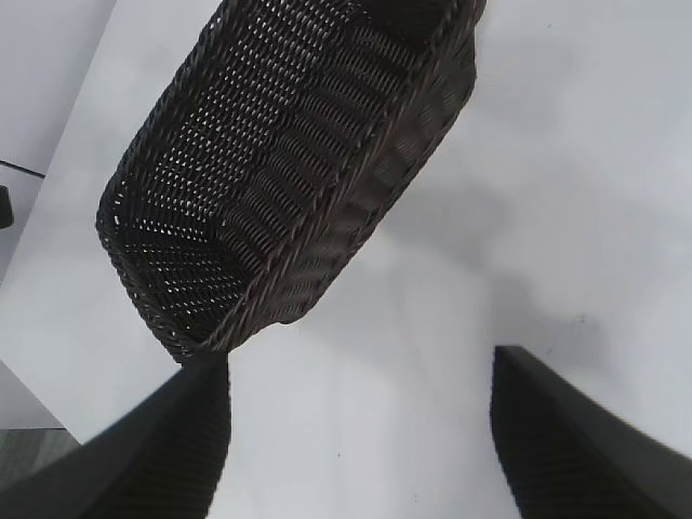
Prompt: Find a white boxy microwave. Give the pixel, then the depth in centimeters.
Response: Can't see any white boxy microwave.

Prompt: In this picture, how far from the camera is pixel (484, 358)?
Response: About 31.9 cm.

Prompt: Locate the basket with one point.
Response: (406, 162)

